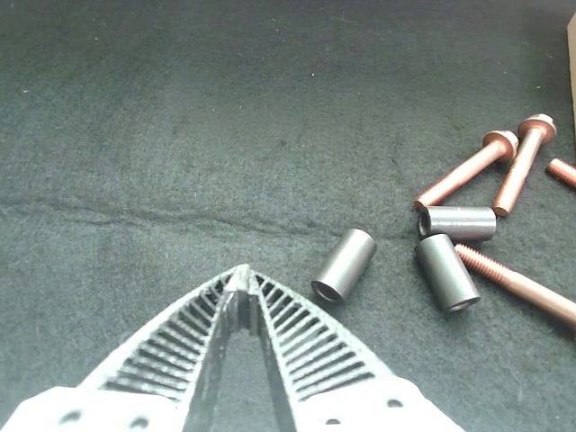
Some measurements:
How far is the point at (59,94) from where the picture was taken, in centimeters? 24.7 cm.
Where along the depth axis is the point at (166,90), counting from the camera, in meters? 0.250 m.
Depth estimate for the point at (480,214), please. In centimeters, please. 19.0 cm.
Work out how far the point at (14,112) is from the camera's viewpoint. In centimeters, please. 24.0 cm.
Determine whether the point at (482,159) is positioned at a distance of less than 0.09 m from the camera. No.
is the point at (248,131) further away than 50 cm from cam No.
